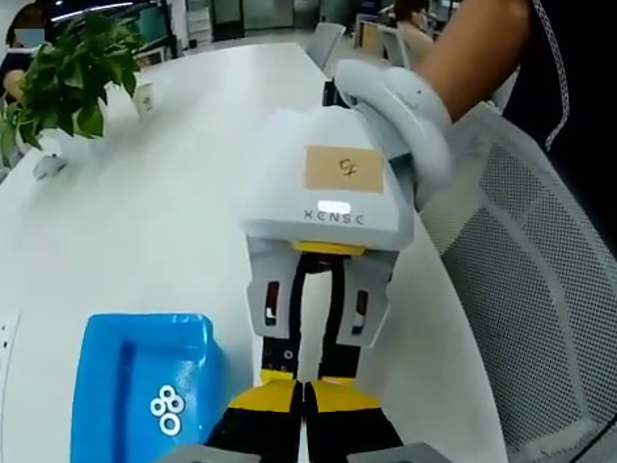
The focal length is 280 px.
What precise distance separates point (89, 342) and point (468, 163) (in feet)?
1.475

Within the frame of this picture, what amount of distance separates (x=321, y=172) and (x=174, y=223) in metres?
0.293

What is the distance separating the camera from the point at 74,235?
0.313 m

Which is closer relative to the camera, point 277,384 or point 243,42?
point 277,384

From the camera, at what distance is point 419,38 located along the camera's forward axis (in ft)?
3.843

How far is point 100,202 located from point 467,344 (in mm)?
544

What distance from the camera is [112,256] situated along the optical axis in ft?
0.941

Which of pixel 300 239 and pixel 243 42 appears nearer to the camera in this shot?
pixel 300 239

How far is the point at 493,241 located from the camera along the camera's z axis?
277mm

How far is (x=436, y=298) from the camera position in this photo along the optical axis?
0.257 meters

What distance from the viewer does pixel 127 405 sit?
169 millimetres

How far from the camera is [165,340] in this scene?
0.201 m

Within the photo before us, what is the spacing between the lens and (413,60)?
1.292m

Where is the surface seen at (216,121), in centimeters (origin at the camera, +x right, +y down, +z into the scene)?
(-19.2, -23.8, 53.4)

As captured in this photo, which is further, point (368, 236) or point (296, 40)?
point (296, 40)

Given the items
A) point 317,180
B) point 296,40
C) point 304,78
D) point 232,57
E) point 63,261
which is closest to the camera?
point 317,180

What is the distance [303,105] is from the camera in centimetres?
58.1

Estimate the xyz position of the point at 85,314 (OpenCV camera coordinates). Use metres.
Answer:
(-0.255, 0.088, 0.229)

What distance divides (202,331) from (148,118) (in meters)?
0.641

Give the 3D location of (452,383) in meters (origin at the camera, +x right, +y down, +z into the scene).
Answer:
(0.131, 0.132, 0.195)

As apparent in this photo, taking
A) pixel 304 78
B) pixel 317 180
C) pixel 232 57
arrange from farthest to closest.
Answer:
1. pixel 232 57
2. pixel 304 78
3. pixel 317 180

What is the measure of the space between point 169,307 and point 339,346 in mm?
184

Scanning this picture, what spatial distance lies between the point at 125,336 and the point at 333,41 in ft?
3.429
